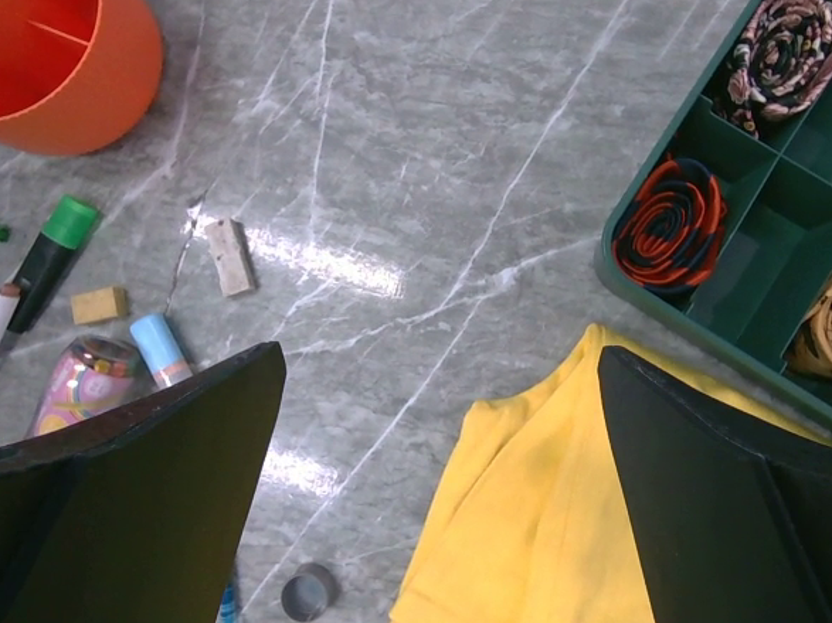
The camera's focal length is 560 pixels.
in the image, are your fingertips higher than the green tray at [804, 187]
nope
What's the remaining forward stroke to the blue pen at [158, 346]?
130 millimetres
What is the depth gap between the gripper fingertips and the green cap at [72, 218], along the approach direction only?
209 millimetres
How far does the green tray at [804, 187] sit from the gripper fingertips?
295 millimetres
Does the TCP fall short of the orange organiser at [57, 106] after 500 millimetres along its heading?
nope
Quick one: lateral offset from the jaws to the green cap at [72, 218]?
left: 273 millimetres
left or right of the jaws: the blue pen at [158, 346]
left
